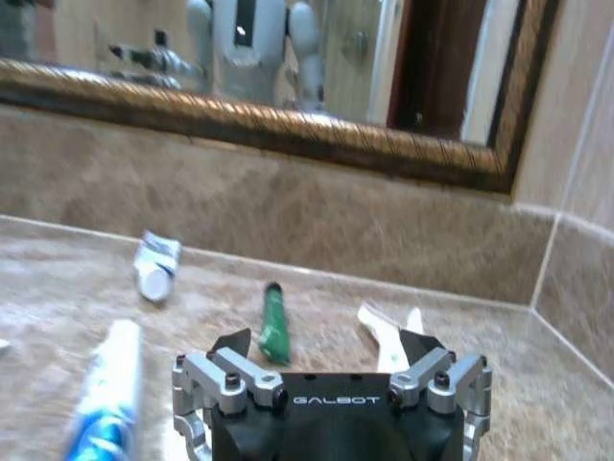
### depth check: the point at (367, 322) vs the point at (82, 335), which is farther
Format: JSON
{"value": "point at (367, 322)"}

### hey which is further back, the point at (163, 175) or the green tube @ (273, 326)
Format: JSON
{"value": "point at (163, 175)"}

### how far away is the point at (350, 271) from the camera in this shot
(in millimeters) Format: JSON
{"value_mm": 493}

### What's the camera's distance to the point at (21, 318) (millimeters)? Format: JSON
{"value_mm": 308}

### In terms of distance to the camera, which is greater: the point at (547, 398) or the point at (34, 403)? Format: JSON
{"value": "point at (547, 398)"}

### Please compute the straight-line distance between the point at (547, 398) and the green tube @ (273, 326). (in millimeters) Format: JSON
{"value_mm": 299}

